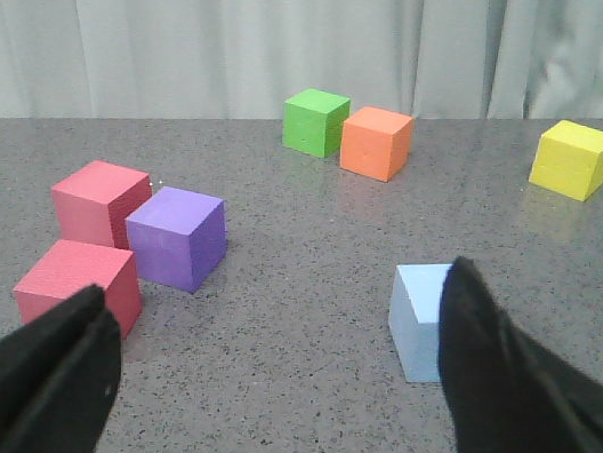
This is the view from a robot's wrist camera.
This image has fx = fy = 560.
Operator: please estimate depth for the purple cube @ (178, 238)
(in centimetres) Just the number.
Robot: 44.3
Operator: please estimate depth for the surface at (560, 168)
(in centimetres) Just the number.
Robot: 61.8
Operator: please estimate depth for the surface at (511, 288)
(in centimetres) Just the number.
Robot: 49.2
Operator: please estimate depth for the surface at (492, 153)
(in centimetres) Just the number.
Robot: 70.5
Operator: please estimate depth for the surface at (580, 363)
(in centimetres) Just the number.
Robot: 42.3
